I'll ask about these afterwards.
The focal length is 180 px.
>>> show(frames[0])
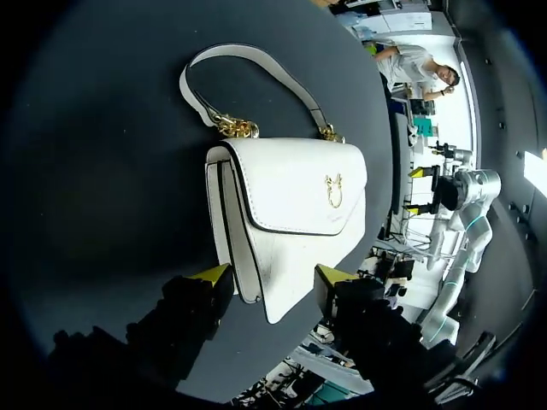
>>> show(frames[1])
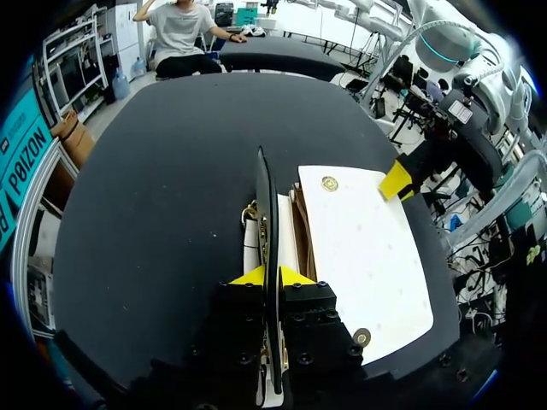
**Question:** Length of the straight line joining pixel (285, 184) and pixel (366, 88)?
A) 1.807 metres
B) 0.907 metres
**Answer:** A

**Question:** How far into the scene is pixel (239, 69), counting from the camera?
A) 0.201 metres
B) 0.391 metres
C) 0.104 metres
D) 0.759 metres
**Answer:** D

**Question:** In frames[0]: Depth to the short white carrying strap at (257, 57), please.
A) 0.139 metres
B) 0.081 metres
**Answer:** A

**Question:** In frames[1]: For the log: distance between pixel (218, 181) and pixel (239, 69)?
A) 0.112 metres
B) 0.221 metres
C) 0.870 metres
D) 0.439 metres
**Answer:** C

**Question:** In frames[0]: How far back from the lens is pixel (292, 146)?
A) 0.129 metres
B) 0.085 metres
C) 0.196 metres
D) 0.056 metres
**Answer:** A

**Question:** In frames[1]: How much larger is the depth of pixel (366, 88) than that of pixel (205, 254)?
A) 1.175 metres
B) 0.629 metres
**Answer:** A

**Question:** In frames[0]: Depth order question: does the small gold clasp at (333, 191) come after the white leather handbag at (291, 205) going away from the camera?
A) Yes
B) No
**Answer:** A

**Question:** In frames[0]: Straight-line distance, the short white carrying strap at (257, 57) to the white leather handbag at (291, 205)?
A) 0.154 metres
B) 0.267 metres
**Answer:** A

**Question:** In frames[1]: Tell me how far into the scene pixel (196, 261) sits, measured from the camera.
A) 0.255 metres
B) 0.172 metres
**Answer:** B

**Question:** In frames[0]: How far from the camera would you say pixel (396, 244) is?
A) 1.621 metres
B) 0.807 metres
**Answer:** A

